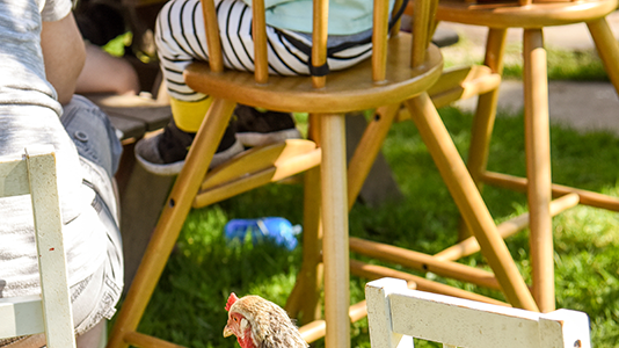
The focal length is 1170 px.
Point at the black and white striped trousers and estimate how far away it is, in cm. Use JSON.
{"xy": [237, 44], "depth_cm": 167.4}
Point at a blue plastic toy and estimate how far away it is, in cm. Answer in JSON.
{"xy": [263, 230], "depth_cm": 252.5}
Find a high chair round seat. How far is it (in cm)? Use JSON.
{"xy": [335, 88], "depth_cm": 161.0}
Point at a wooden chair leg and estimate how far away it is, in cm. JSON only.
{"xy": [164, 240], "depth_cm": 177.8}
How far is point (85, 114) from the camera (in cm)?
175.6
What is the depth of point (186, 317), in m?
2.196
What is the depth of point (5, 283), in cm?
140.9
